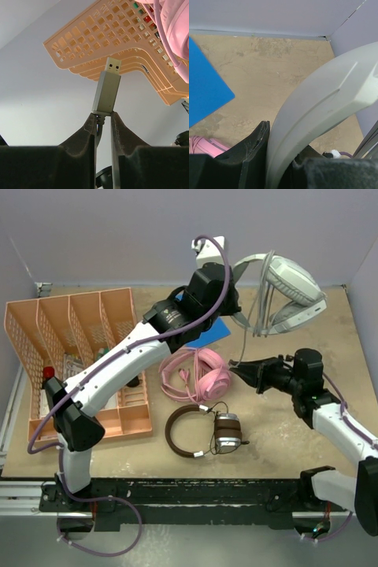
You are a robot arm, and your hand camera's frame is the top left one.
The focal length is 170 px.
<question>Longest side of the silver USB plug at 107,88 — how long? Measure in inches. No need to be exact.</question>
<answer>2</answer>
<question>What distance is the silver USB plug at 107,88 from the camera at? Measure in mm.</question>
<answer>140</answer>
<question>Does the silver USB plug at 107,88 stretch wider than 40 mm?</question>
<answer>no</answer>
